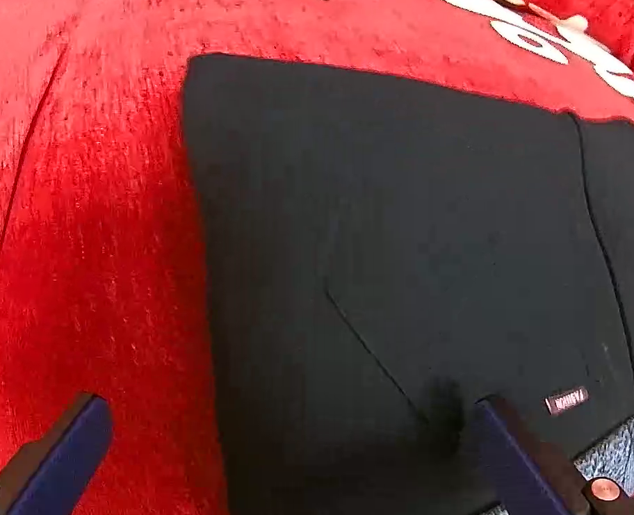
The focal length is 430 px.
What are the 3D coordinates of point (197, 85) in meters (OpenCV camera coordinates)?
(-0.044, -0.065, 0.149)

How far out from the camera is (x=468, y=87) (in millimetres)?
287

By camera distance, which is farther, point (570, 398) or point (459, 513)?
point (570, 398)

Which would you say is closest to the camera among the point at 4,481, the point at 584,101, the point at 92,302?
the point at 4,481

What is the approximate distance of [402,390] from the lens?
0.379 ft

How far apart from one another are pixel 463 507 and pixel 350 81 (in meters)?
0.15

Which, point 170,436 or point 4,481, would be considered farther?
point 170,436

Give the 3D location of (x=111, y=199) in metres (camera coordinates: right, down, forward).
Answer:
(-0.094, -0.027, 0.182)

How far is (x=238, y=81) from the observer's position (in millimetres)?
151

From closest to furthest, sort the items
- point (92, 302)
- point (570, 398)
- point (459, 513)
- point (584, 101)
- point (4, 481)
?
point (4, 481), point (459, 513), point (570, 398), point (92, 302), point (584, 101)

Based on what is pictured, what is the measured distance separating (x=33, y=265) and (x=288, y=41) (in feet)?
0.68

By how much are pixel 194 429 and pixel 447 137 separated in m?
0.15

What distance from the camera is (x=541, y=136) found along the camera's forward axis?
173mm

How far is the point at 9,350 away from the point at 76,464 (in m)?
0.10

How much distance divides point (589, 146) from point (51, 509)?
252 millimetres

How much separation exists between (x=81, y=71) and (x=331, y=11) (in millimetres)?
188

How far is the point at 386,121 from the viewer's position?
0.501 ft

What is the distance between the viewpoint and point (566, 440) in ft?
0.42

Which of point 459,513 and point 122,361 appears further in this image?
point 122,361

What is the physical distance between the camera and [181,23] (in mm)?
253

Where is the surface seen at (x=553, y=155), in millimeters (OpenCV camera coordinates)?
(108, -47, 171)

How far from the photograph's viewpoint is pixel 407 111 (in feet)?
0.52

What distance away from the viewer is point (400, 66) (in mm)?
275
